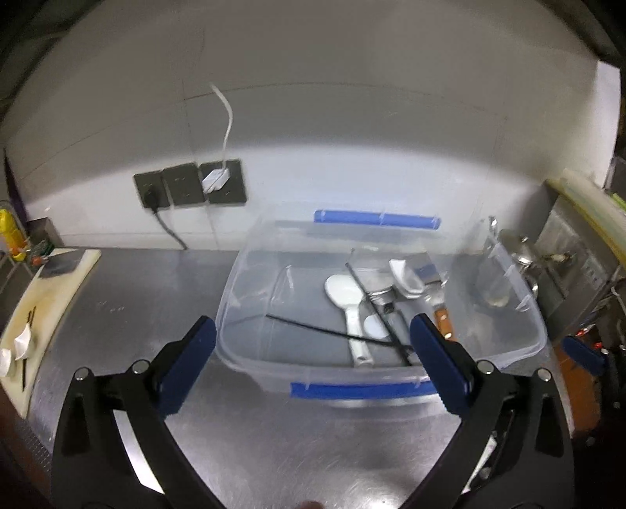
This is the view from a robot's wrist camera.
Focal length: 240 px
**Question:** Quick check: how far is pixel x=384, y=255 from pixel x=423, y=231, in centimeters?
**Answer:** Just about 10 cm.

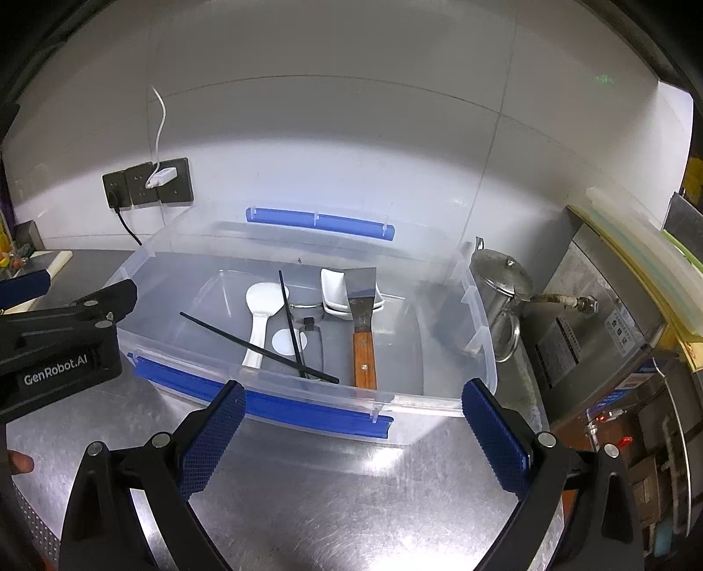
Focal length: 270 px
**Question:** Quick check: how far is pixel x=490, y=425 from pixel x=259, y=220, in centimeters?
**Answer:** Just about 44 cm.

